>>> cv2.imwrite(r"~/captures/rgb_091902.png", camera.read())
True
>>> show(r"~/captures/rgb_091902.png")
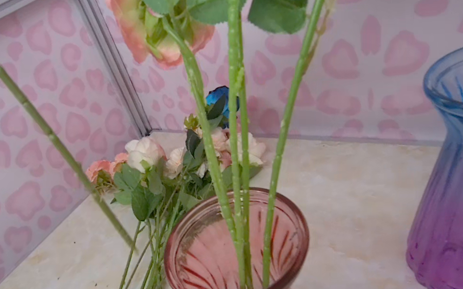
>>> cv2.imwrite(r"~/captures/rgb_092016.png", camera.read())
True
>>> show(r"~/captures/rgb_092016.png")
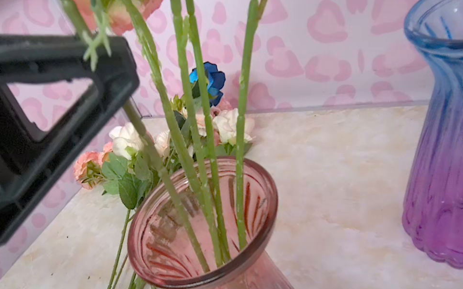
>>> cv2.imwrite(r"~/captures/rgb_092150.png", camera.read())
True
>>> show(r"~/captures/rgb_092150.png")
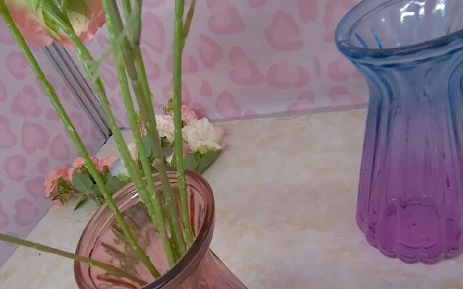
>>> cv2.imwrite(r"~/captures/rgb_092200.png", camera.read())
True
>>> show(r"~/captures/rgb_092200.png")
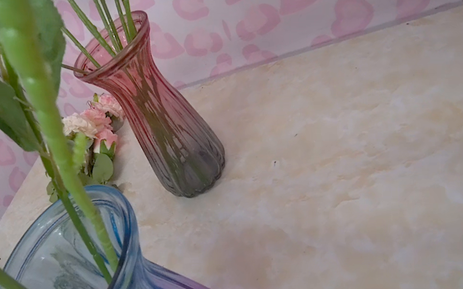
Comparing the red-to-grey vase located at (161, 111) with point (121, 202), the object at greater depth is the red-to-grey vase located at (161, 111).
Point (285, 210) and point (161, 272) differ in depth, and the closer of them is point (161, 272).
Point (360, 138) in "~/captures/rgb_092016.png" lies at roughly 0.526 m from the camera.
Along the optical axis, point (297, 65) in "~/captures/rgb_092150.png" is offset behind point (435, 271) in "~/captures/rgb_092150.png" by 0.272 m.
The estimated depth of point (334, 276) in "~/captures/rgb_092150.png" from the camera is 0.355 m.
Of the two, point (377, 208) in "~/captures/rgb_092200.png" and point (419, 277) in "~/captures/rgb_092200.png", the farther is point (377, 208) in "~/captures/rgb_092200.png".
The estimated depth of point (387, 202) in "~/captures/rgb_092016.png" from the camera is 0.421 m.
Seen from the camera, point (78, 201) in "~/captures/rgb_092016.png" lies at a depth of 0.676 m.
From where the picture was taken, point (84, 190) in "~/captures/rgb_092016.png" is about 0.706 m away.
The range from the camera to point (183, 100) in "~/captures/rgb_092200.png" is 0.415 m.
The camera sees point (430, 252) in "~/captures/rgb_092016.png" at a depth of 0.341 m.
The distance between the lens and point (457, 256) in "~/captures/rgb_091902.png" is 0.323 m.
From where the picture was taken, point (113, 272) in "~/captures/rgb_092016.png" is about 0.458 m away.
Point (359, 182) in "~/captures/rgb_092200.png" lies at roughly 0.375 m from the camera.
